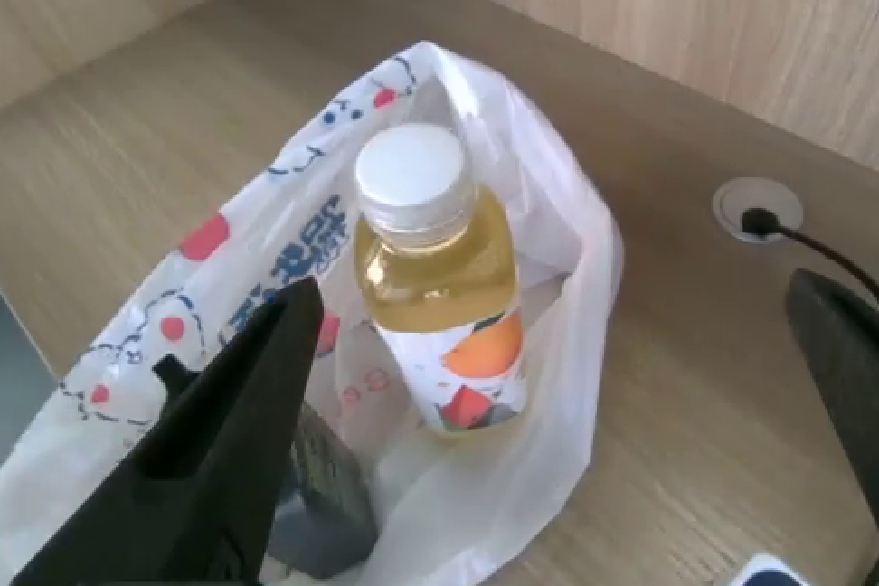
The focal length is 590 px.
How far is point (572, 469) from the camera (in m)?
0.258
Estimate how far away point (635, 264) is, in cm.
37.8
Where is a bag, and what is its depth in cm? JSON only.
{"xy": [467, 498], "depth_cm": 27.9}
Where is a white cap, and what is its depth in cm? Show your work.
Position in the image: (411, 170)
Edge pixels: (396, 128), (432, 242)
Apparent size = sqrt((432 - 396)^2 + (242 - 128)^2) = 120 px
Actual size: about 4.0 cm
Depth = focal length * actual size / apparent size = 590 * 4.0 / 120 = 19.7 cm
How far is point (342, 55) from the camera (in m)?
0.539
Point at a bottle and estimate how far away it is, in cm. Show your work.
Position in the image: (436, 270)
Edge pixels: (362, 290), (514, 266)
Apparent size = sqrt((514 - 362)^2 + (290 - 266)^2) = 154 px
Actual size: about 5.5 cm
Depth = focal length * actual size / apparent size = 590 * 5.5 / 154 = 21.1 cm
